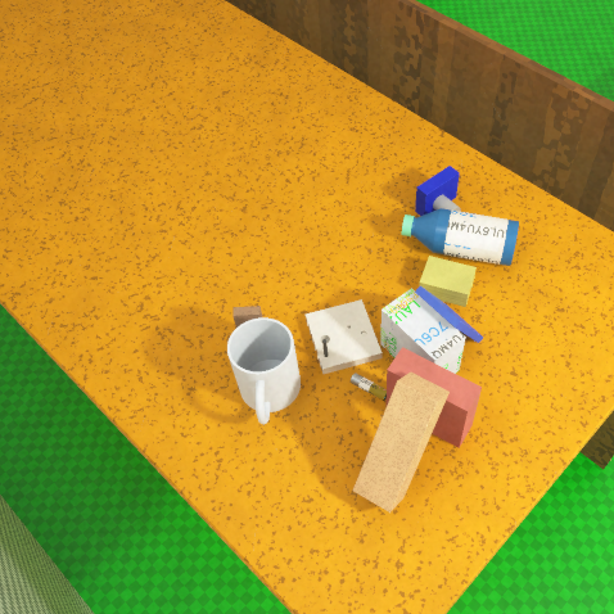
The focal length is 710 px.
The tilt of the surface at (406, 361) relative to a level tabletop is 0 deg.
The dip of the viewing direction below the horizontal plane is 55 deg.
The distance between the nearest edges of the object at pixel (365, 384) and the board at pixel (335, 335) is 16 mm.
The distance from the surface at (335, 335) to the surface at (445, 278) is 170 mm.
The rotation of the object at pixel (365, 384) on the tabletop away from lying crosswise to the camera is 35 deg.
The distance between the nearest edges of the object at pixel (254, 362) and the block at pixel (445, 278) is 202 mm.
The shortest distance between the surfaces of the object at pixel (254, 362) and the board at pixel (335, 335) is 30 mm.
